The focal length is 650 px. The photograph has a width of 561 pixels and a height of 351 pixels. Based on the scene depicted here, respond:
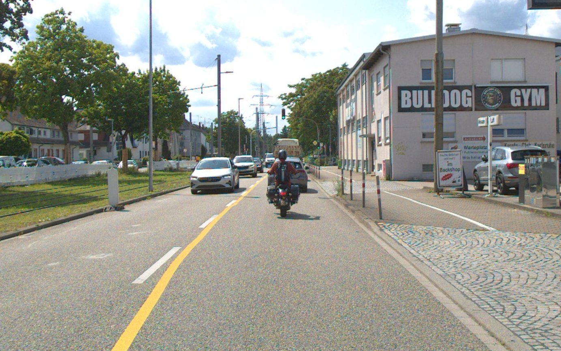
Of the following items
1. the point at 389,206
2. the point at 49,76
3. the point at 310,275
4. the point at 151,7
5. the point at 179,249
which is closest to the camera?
the point at 310,275

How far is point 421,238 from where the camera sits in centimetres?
1180

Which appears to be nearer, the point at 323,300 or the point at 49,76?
the point at 323,300

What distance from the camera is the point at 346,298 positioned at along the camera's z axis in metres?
7.02

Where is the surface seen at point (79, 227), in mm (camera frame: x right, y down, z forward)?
(-4402, 1074, 14428)

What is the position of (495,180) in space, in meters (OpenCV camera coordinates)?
(7.79, 0.18, 23.56)

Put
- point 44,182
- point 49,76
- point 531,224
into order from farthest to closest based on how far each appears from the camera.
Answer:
point 49,76, point 44,182, point 531,224

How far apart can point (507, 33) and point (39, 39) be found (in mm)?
31829

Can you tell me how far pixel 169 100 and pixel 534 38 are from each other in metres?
48.6

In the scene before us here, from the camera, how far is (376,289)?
739cm

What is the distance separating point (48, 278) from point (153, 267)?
1.30 m

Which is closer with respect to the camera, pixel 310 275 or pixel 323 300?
pixel 323 300

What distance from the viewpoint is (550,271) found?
828 centimetres

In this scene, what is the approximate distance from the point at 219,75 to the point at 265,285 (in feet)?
168

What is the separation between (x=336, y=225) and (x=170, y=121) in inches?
2610

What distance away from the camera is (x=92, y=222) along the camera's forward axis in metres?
15.5

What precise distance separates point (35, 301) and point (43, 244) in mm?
4898

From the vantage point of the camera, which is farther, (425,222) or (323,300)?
(425,222)

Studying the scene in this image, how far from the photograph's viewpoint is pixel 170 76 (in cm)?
7838

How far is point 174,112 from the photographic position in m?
76.6

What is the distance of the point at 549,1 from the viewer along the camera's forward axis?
514 inches

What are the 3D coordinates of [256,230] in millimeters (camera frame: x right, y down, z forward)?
(-486, 1032, 13086)

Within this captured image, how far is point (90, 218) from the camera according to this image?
55.4 feet
